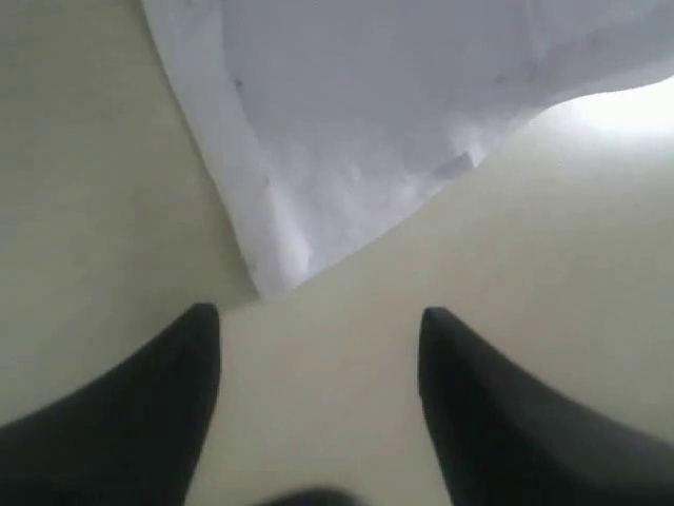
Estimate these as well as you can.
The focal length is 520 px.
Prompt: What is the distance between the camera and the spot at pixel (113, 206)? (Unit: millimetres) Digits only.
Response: 134

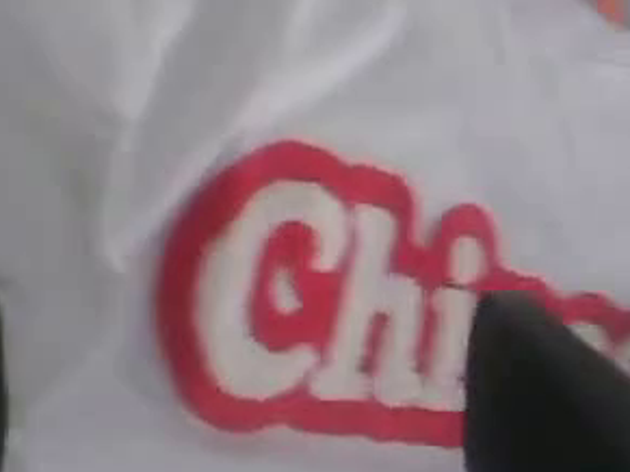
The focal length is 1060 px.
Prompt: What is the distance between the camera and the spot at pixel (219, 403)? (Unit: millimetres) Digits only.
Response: 314

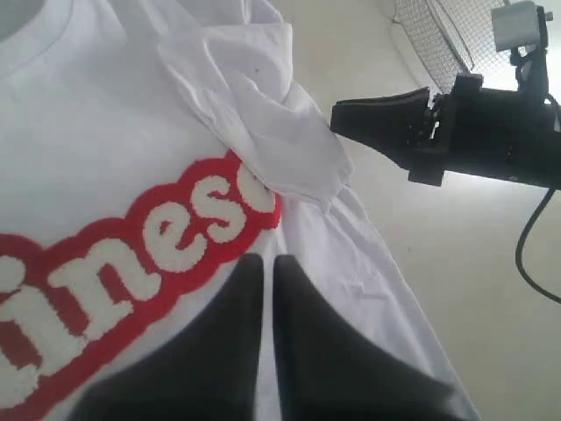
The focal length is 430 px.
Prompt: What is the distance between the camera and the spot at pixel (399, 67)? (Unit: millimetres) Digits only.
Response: 485

